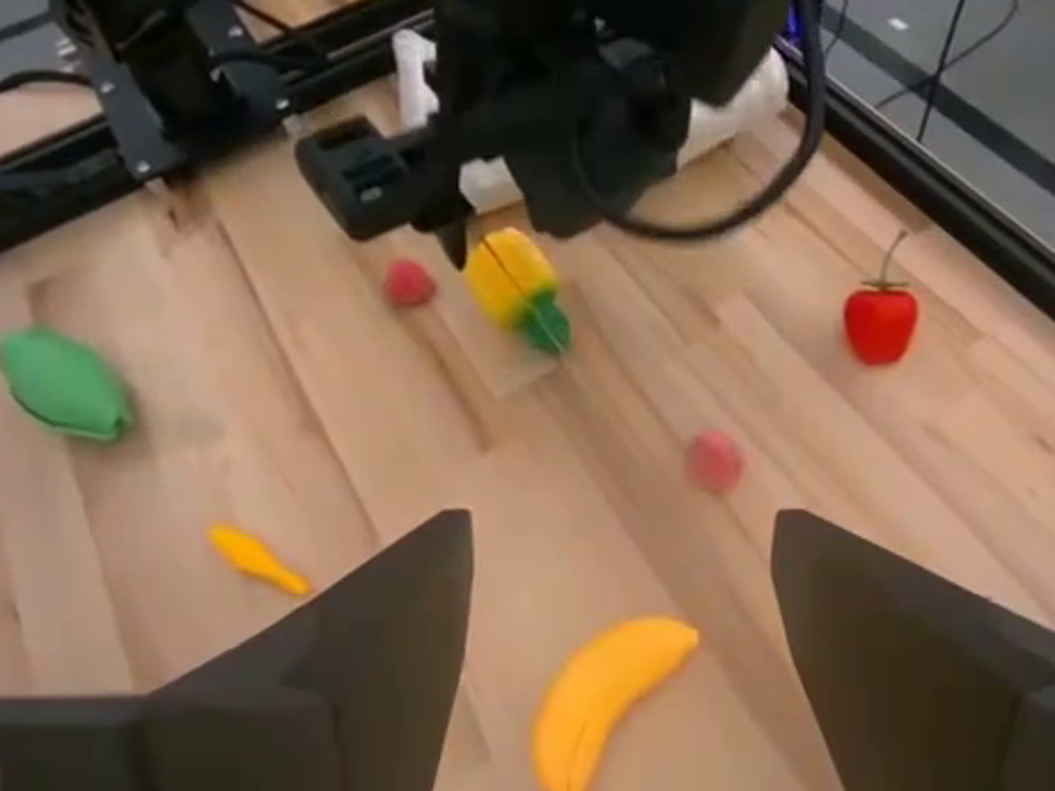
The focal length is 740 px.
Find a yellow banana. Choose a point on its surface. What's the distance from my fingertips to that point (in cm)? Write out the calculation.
Where the fingertips would meet: at (635, 529), depth ≈ 10.9 cm
Yellow banana: at (611, 688), depth ≈ 32.2 cm
Forward = object depth - fingertip depth = 32.2 - 10.9 = 21.3 cm
Right of the fingertips ≈ 1.0 cm
Down from the fingertips ≈ 10.6 cm
Straight-line distance = √(forward² + right² + down²) = √(21.3² + 1.0² + 10.6²) = 23.8 cm
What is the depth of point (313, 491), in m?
0.412
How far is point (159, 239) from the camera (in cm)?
51.8
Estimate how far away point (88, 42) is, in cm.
47.6
